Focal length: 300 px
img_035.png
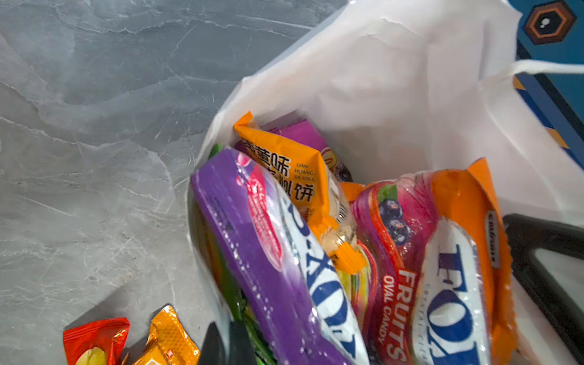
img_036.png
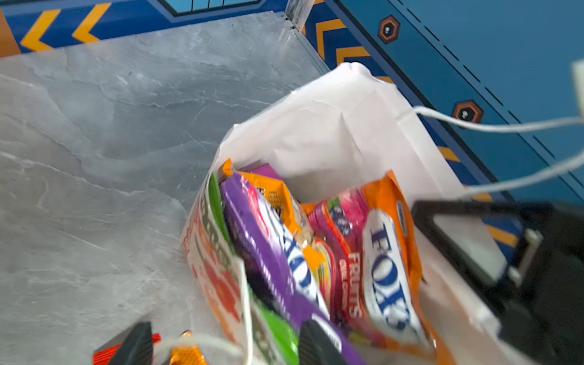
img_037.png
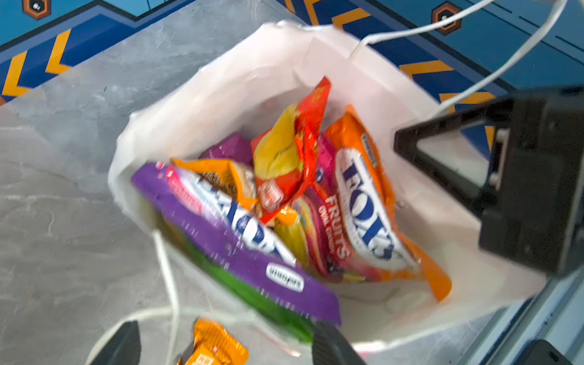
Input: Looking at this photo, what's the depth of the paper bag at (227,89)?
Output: 23.9 centimeters.
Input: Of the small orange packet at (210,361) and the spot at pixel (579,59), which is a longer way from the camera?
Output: The spot at pixel (579,59).
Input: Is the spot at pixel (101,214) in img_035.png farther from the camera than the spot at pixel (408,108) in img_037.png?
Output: Yes.
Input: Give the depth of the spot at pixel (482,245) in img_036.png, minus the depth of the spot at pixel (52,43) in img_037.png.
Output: -23.5 centimeters.
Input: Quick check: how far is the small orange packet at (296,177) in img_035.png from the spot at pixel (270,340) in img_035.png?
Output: 6.5 centimeters.
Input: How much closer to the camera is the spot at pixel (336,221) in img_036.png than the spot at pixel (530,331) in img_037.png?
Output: 16.6 centimeters.
